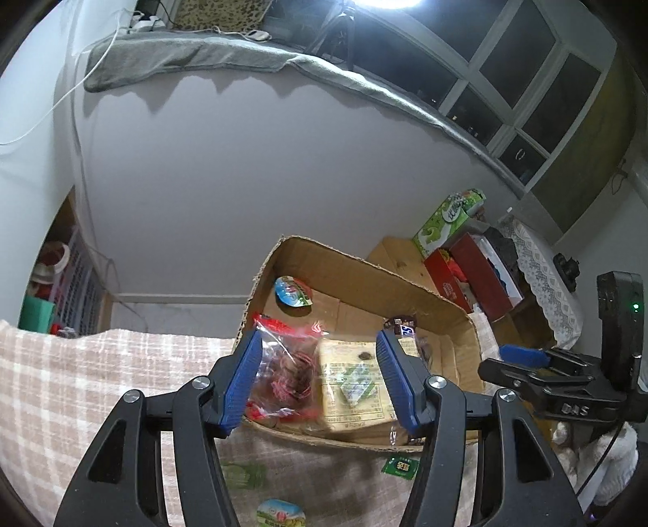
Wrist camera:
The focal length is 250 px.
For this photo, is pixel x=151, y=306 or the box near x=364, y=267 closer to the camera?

The box near x=364, y=267, I think.

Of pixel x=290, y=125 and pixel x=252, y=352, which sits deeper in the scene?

That's pixel x=290, y=125.

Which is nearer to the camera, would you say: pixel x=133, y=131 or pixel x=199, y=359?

The nearer one is pixel x=199, y=359.

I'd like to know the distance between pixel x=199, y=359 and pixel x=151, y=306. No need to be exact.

It's about 82 centimetres.

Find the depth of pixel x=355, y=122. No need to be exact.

I'd say 48 centimetres.

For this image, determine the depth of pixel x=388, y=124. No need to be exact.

That's 50 centimetres.

